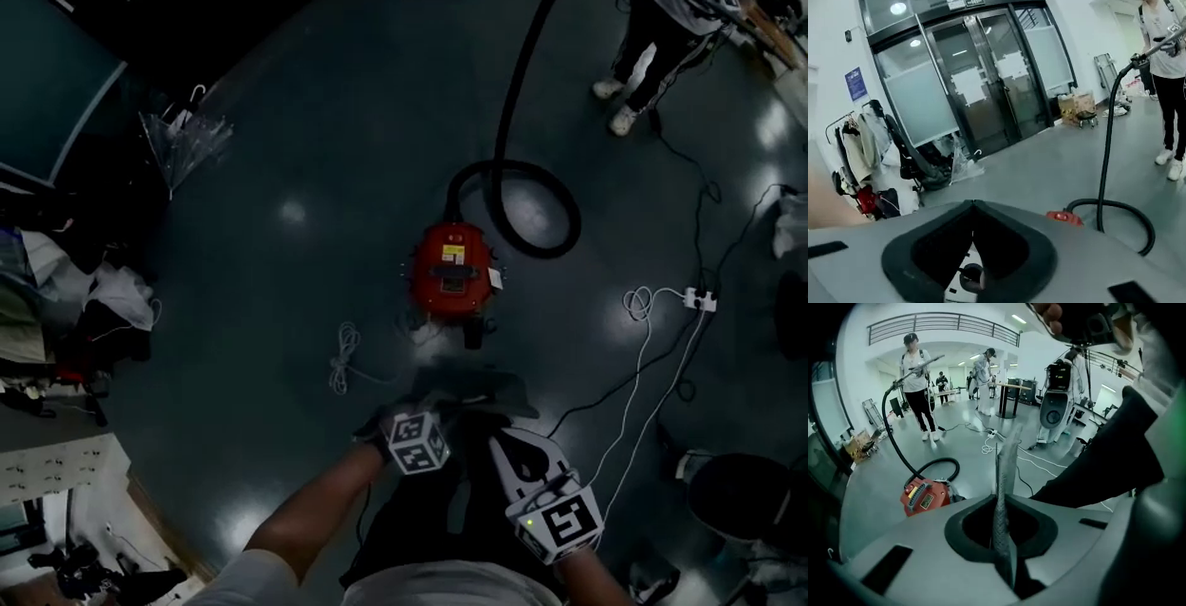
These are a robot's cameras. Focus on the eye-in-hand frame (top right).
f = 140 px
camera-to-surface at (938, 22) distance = 1.62 m
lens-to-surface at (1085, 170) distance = 1.42 m
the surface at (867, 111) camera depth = 1.25 m
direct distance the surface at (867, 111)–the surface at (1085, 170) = 2.55 m
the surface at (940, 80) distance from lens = 1.94 m
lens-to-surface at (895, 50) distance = 1.59 m
